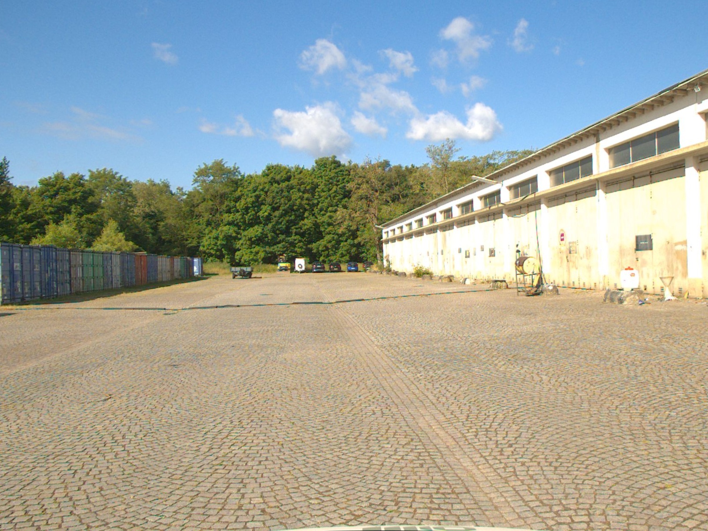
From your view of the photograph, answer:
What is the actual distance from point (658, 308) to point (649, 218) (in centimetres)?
547

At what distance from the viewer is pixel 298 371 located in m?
10.2

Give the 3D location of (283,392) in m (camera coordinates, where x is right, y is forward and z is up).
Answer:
(-0.84, 8.59, -1.44)

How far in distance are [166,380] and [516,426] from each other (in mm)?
5099

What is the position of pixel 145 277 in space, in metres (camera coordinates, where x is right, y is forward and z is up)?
(-17.78, 61.70, -0.94)

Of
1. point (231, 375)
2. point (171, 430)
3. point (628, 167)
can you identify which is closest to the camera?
point (171, 430)

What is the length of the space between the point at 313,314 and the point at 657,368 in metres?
14.6

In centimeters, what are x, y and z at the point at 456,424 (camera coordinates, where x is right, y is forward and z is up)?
(98, 680, -144)

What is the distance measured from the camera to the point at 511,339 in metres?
12.8

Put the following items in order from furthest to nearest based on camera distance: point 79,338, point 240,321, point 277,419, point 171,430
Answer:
1. point 240,321
2. point 79,338
3. point 277,419
4. point 171,430

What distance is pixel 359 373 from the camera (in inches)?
395

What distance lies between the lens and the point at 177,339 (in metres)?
15.5

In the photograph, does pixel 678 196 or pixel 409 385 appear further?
pixel 678 196

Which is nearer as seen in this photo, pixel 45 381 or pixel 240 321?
pixel 45 381

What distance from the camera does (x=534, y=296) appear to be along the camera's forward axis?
24.7 m

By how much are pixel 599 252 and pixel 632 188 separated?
3.12m

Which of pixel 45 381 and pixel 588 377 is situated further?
pixel 45 381

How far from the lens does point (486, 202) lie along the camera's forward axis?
1620 inches

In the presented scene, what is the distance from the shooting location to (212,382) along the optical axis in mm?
9285

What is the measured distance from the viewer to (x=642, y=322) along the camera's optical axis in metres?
14.3

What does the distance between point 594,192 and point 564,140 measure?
2638 mm

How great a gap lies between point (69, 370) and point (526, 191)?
86.9 ft

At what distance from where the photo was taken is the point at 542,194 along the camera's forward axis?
3063 cm
